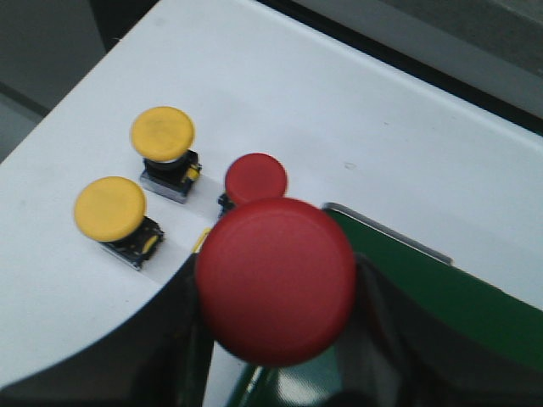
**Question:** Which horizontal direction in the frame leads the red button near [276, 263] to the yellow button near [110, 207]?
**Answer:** left

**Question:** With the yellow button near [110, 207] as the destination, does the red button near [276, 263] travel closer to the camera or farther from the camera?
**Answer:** farther

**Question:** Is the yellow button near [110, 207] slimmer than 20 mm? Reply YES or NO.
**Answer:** NO

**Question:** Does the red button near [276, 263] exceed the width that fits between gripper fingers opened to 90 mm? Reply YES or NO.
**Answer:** NO

